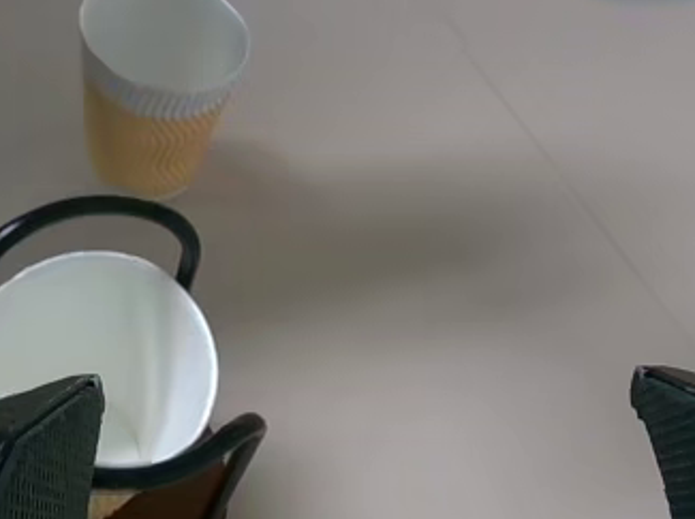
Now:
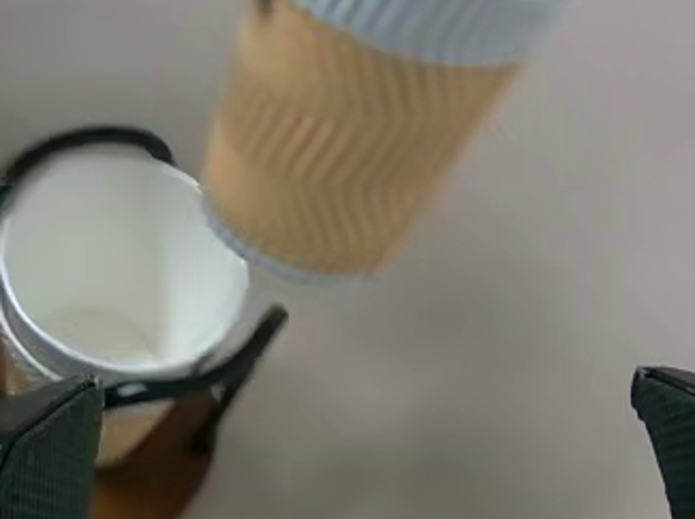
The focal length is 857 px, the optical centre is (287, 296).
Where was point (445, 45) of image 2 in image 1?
moved
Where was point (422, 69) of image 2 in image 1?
moved
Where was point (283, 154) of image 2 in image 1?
moved
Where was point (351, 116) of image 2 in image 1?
moved
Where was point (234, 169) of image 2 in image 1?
moved
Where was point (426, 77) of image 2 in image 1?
moved
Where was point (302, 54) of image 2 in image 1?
moved
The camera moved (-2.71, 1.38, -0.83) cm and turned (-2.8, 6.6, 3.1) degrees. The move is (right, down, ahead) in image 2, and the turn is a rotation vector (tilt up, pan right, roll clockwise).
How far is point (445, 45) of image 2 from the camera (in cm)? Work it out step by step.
Match in image 1: it moved, so can't triangulate
Depth ≈ 16.9 cm
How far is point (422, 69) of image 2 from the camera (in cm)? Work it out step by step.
Match in image 1: it moved, so can't triangulate
Depth ≈ 17.3 cm
